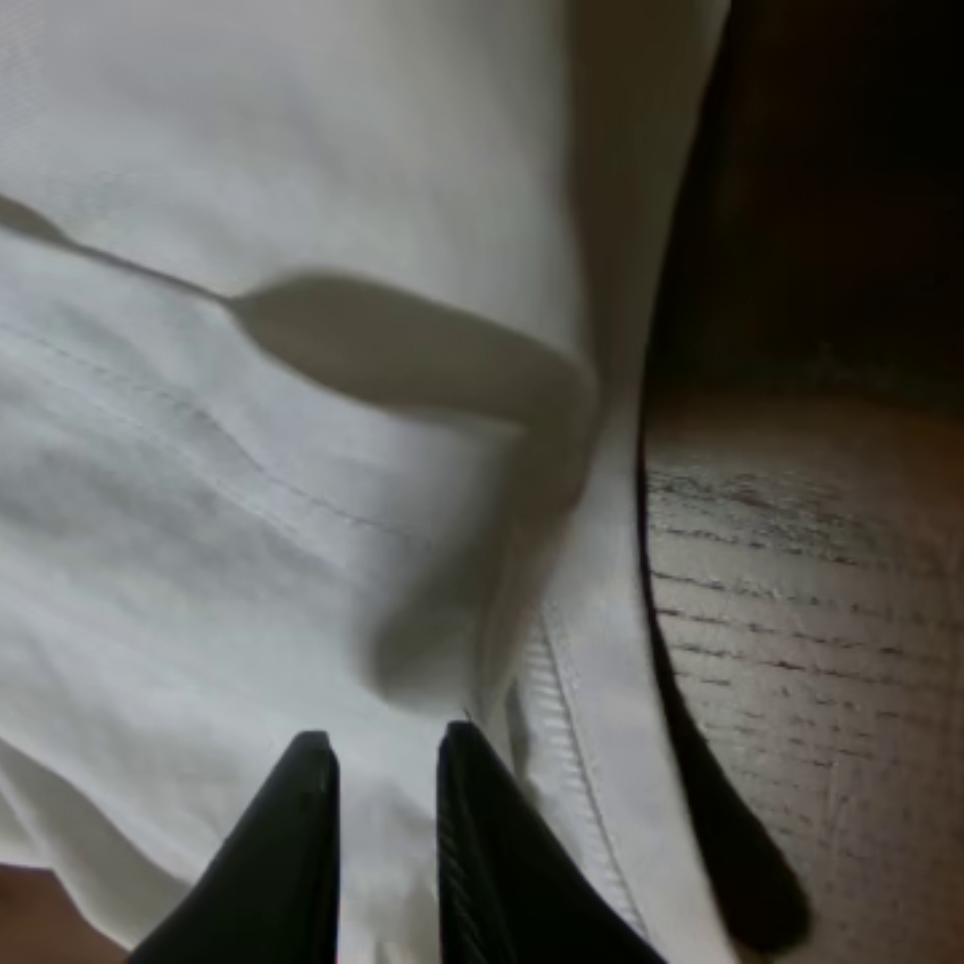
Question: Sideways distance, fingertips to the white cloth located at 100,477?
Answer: Left: 5 cm.

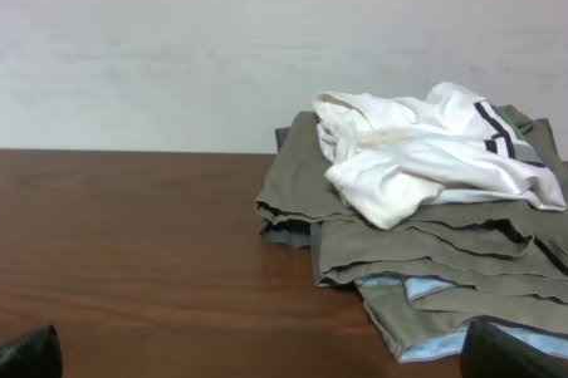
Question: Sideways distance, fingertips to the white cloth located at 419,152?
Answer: Right: 14 cm.

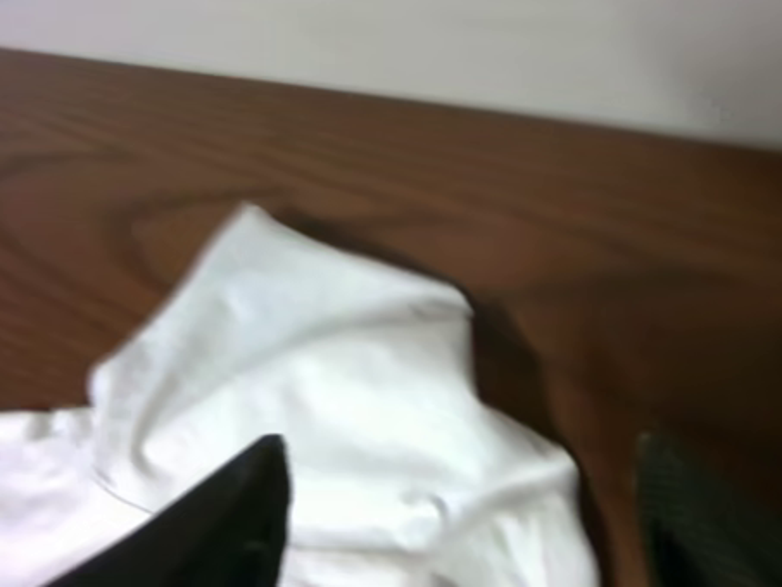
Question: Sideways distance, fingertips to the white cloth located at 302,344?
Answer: Left: 6 cm.

